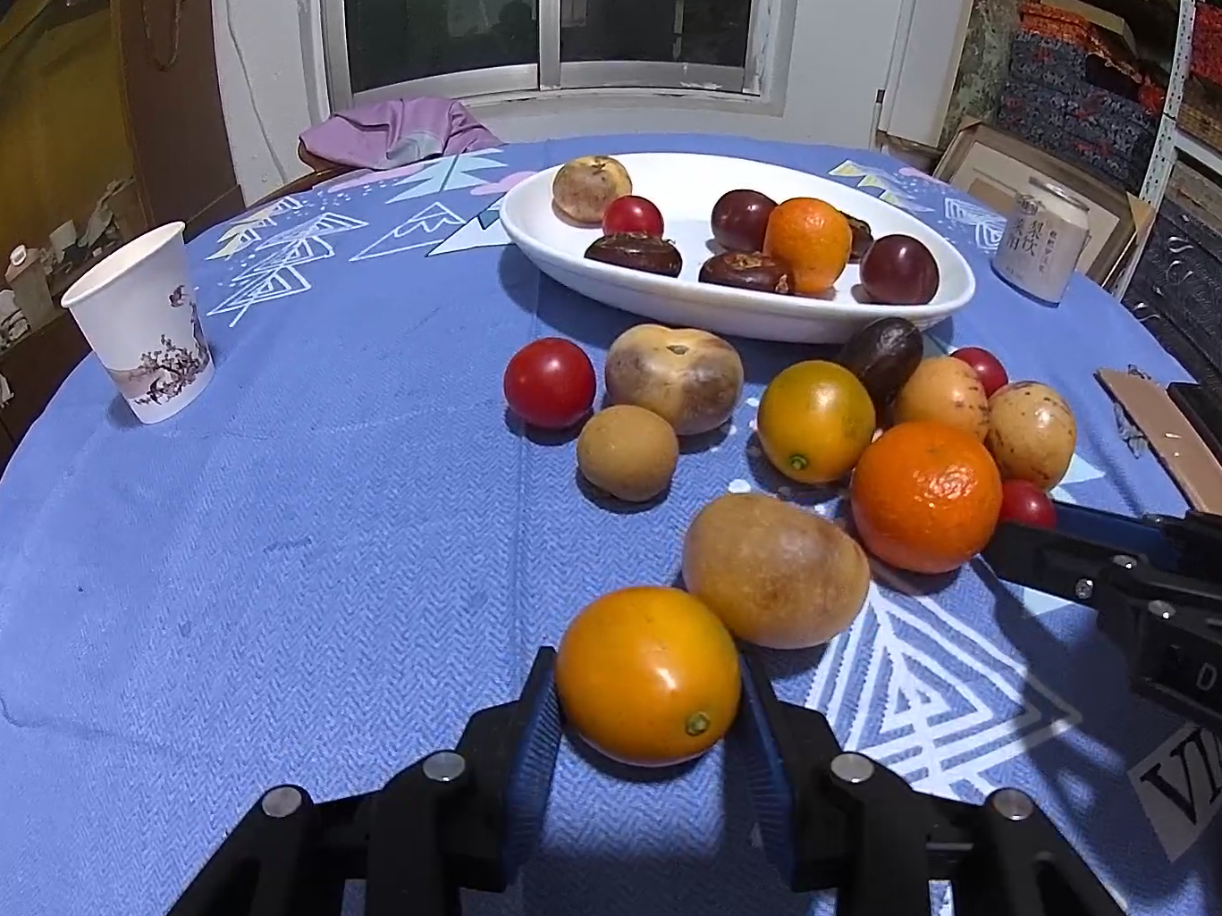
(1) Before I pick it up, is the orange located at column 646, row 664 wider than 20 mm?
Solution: yep
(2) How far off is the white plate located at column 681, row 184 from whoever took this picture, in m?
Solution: 0.327
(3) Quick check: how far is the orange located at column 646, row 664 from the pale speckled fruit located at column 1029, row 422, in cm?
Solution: 15.3
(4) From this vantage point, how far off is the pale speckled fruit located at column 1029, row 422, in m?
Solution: 0.151
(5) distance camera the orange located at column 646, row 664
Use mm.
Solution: 96
